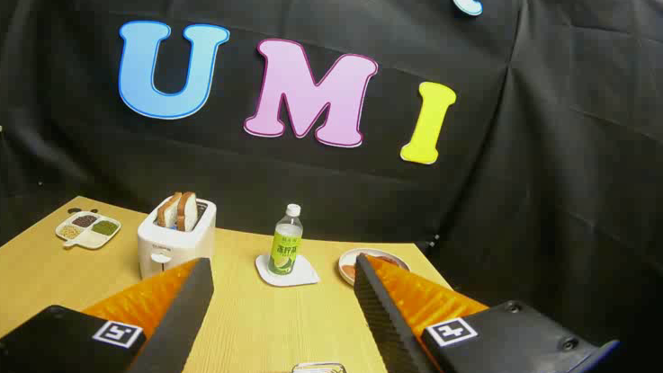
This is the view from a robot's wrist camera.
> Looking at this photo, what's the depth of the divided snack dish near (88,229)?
22.9 inches
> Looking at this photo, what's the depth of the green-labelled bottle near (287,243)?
25.5 inches
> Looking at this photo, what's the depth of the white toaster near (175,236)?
19.3 inches
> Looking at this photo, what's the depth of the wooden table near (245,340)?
18.1 inches
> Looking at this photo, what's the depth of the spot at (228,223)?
34.6 inches
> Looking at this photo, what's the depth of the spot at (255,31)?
26.4 inches
